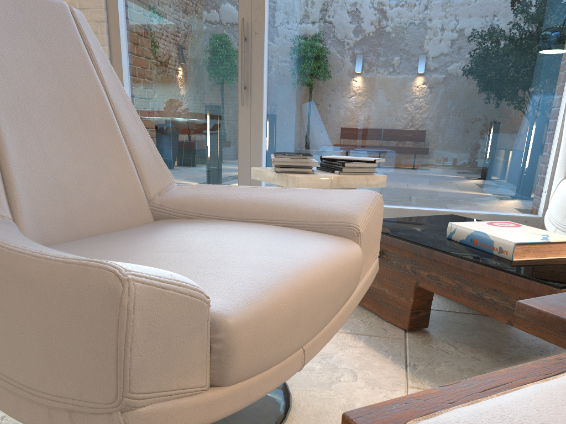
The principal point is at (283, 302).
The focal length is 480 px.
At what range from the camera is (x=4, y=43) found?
1.14 metres

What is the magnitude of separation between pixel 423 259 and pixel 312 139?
6.18 ft

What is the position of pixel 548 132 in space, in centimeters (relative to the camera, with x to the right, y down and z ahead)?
(161, -103, 292)

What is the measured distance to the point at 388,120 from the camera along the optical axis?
3097 millimetres

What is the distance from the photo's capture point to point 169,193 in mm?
1455

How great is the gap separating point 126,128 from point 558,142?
260 cm

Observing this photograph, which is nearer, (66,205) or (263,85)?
(66,205)

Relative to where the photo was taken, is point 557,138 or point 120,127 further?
point 557,138

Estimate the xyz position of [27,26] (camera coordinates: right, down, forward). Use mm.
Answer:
(-636, -684, 1198)

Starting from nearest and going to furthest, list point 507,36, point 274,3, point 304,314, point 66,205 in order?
point 304,314, point 66,205, point 507,36, point 274,3

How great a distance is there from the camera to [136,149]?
4.62 feet

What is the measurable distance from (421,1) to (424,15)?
8 cm

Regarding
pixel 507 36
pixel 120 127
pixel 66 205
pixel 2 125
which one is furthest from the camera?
pixel 507 36

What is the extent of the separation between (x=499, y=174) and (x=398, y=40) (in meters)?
1.04

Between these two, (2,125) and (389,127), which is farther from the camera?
(389,127)

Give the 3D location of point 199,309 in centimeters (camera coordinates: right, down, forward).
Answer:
(-12, 1, 70)

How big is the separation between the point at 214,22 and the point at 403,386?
9.28 ft

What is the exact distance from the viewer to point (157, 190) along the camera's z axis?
145 centimetres

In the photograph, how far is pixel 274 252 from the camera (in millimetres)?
1049

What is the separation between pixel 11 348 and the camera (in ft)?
2.26

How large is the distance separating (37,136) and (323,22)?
2.43 meters

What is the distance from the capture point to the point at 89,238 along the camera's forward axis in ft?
3.97

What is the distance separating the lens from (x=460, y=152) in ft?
10.0
